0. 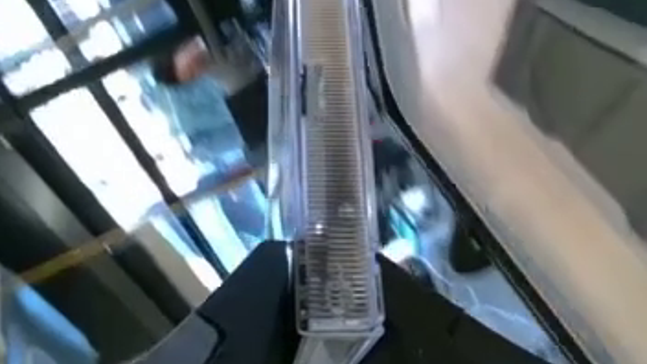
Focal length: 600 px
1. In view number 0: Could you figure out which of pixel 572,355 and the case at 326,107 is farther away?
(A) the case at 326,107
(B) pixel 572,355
B
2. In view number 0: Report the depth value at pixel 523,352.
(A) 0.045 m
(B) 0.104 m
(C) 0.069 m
C
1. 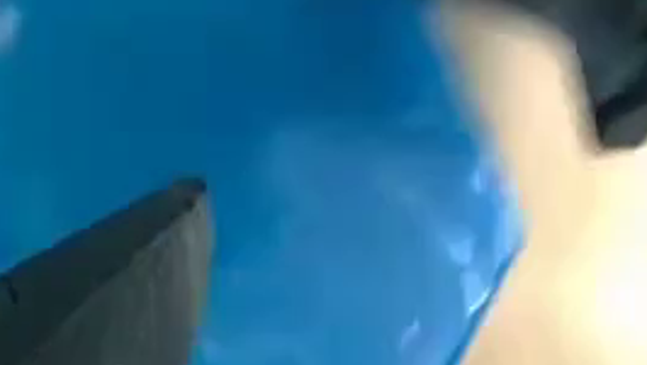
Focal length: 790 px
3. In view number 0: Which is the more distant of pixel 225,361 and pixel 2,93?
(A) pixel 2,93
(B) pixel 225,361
A
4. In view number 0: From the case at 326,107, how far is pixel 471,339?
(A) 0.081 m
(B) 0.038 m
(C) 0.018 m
B
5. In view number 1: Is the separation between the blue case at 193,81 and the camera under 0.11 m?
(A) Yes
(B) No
B
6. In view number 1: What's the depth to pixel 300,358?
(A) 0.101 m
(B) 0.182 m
B
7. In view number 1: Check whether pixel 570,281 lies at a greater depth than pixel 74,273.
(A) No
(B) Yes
B
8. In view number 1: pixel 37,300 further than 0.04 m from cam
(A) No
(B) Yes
B
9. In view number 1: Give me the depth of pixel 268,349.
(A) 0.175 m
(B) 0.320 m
A
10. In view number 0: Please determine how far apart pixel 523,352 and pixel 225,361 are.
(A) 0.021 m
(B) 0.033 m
B
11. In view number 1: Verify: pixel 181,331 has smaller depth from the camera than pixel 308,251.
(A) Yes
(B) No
A
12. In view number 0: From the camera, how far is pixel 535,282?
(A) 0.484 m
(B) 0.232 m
A
